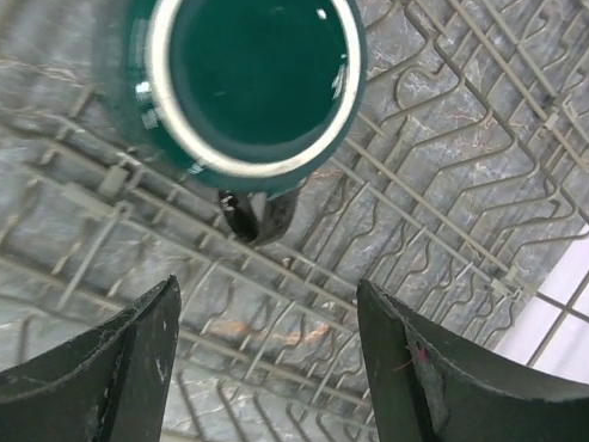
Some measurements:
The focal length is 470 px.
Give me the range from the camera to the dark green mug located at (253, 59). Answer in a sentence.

Seen from the camera, the dark green mug located at (253, 59) lies at a depth of 141 mm.

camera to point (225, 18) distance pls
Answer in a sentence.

The distance between the lens and point (225, 18) is 133 mm.

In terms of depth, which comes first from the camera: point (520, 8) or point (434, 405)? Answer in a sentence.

The nearer to the camera, of point (520, 8) and point (434, 405), is point (434, 405).

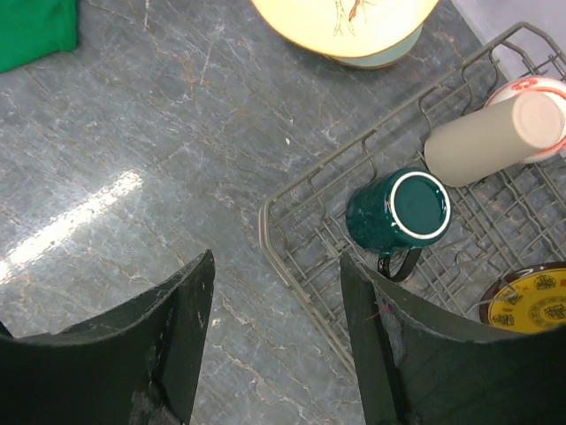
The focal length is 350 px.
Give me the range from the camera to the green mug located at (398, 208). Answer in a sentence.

Seen from the camera, the green mug located at (398, 208) lies at a depth of 340 mm.

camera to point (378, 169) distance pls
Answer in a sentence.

The distance between the lens and point (378, 169) is 447 mm.

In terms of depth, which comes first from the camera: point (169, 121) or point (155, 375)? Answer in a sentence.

The nearer to the camera, of point (169, 121) and point (155, 375), is point (155, 375).

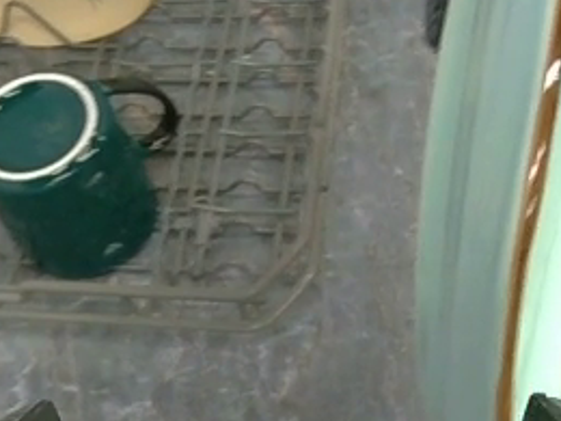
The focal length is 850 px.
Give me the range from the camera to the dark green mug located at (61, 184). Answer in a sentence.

Seen from the camera, the dark green mug located at (61, 184) lies at a depth of 434 mm.

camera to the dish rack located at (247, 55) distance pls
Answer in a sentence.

The distance between the lens and the dish rack located at (247, 55) is 588 mm.

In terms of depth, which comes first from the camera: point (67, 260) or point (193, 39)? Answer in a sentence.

The nearer to the camera, of point (67, 260) and point (193, 39), is point (67, 260).

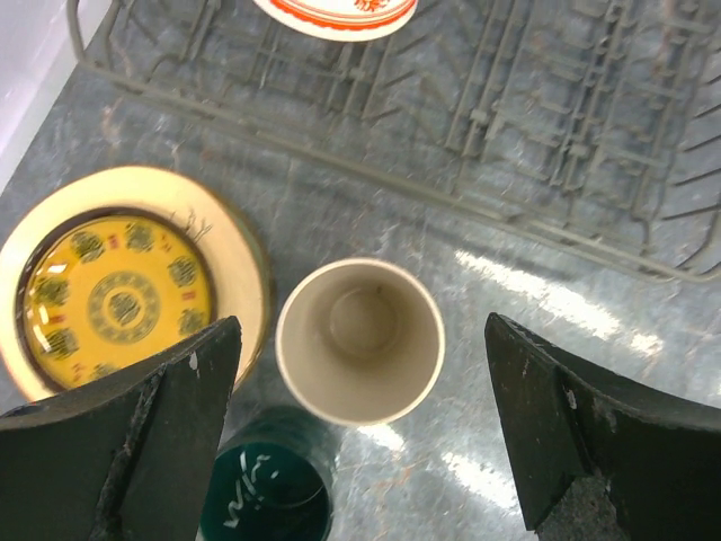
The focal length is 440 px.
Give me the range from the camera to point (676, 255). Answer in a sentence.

Seen from the camera, point (676, 255) lies at a depth of 355 mm.

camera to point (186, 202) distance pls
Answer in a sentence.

The distance between the lens and point (186, 202) is 332 mm.

